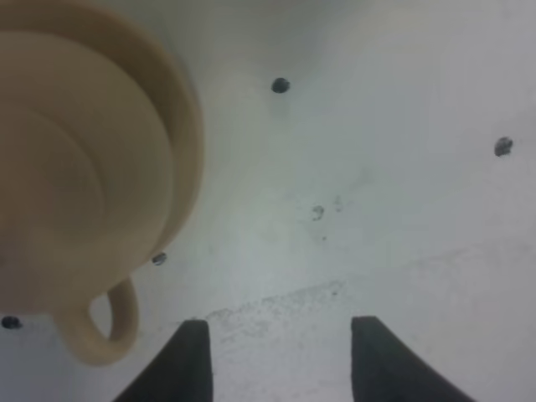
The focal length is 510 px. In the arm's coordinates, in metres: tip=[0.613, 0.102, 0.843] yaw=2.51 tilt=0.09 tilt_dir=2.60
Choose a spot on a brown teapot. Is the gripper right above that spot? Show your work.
Brown teapot: at (76, 167)
Spot straight below the gripper: (258, 192)
Error right in the picture ≈ -0.053 m
Error up in the picture ≈ 0.030 m
Picture right, in the arm's axes = (cos(yaw), sin(yaw)) = (cos(2.51), sin(2.51)) = (-0.807, 0.590)
Picture up, in the arm's axes = (-sin(yaw), cos(yaw)) = (-0.590, -0.807)
Move = error right · picture right + error up · picture up = -0.053 · (-0.807, 0.590) + 0.030 · (-0.590, -0.807) = (0.025, -0.055) m
New position = tip + move = (0.613, 0.102) + (0.025, -0.055) = (0.638, 0.047) m
Length of the move = √(0.025² + (-0.055)²) = 0.060 m
Lined up (within 0.02 m)? 0.060 ≥ 0.02, so no
